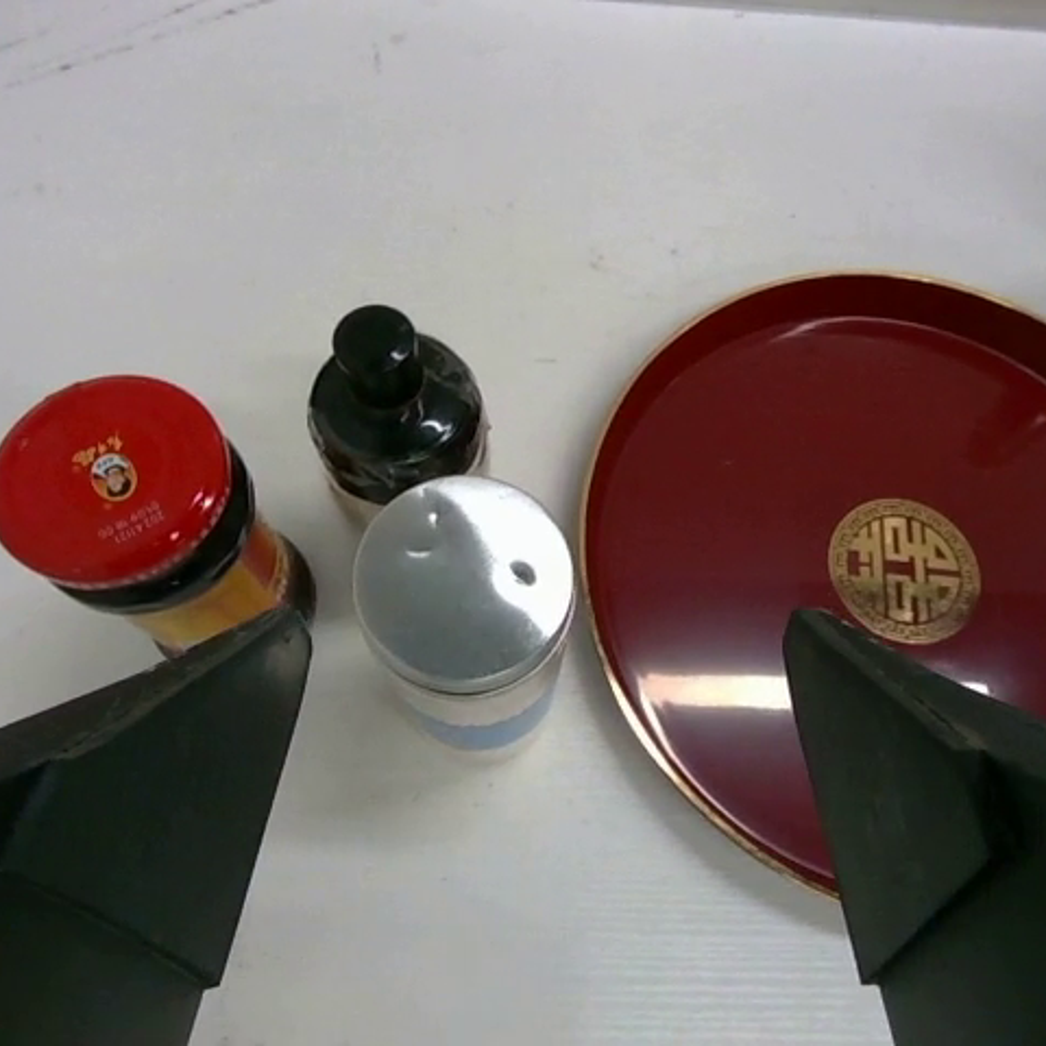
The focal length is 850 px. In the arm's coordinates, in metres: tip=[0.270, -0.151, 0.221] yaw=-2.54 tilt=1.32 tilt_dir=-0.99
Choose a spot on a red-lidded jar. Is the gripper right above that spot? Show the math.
Red-lidded jar: pixel (118, 489)
Spot straight below the gripper: (510, 796)
Offset right in the picture ≈ -0.115 m
Offset up in the picture ≈ 0.063 m
Picture right, in the arm's axes = (cos(yaw), sin(yaw)) = (cos(-2.54), sin(-2.54)) = (-0.824, -0.566)
Picture up, in the arm's axes = (-sin(yaw), cos(yaw)) = (0.566, -0.824)
Move = offset right × picture right + offset up × picture up = -0.115 × (-0.824, -0.566) + 0.063 × (0.566, -0.824) = (0.130, 0.013) m
Goal = tip + move = (0.270, -0.151) + (0.130, 0.013) = (0.400, -0.138) m
Length of the move = √(0.130² + 0.013²) = 0.131 m
Lined up (within 0.02 m)? 0.131 ≥ 0.02, so no
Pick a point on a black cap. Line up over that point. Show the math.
Black cap: pixel (375, 338)
Spot straight below the gripper: (510, 796)
Offset right in the picture ≈ -0.047 m
Offset up in the picture ≈ 0.110 m
Picture right, in the arm's axes = (cos(yaw), sin(yaw)) = (cos(-2.54), sin(-2.54)) = (-0.824, -0.566)
Picture up, in the arm's axes = (-sin(yaw), cos(yaw)) = (0.566, -0.824)
Move = offset right × picture right + offset up × picture up = -0.047 × (-0.824, -0.566) + 0.110 × (0.566, -0.824) = (0.101, -0.064) m
Goal = tip + move = (0.270, -0.151) + (0.101, -0.064) = (0.371, -0.215) m
Length of the move = √(0.101² + (-0.064)²) = 0.120 m
Lined up already (within 0.02 m)? 0.120 ≥ 0.02, so no
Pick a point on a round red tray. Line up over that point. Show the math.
Round red tray: pixel (894, 452)
Spot straight below the gripper: (510, 796)
Offset right in the picture ≈ 0.181 m
Offset up in the picture ≈ 0.161 m
Picture right, in the arm's axes = (cos(yaw), sin(yaw)) = (cos(-2.54), sin(-2.54)) = (-0.824, -0.566)
Picture up, in the arm's axes = (-sin(yaw), cos(yaw)) = (0.566, -0.824)
Move = offset right × picture right + offset up × picture up = 0.181 × (-0.824, -0.566) + 0.161 × (0.566, -0.824) = (-0.058, -0.235) m
Goal = tip + move = (0.270, -0.151) + (-0.058, -0.235) = (0.212, -0.386) m
Length of the move = √((-0.058)² + (-0.235)²) = 0.242 m
Lined up already (within 0.02 m)? 0.242 ≥ 0.02, so no
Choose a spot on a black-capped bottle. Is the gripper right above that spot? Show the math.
Black-capped bottle: pixel (399, 423)
Spot straight below the gripper: (510, 796)
Offset right in the picture ≈ -0.041 m
Offset up in the picture ≈ 0.099 m
Picture right, in the arm's axes = (cos(yaw), sin(yaw)) = (cos(-2.54), sin(-2.54)) = (-0.824, -0.566)
Picture up, in the arm's axes = (-sin(yaw), cos(yaw)) = (0.566, -0.824)
Move = offset right × picture right + offset up × picture up = -0.041 × (-0.824, -0.566) + 0.099 × (0.566, -0.824) = (0.090, -0.058) m
Goal = tip + move = (0.270, -0.151) + (0.090, -0.058) = (0.360, -0.209) m
Length of the move = √(0.090² + (-0.058)²) = 0.107 m
Lined up (within 0.02 m)? 0.107 ≥ 0.02, so no
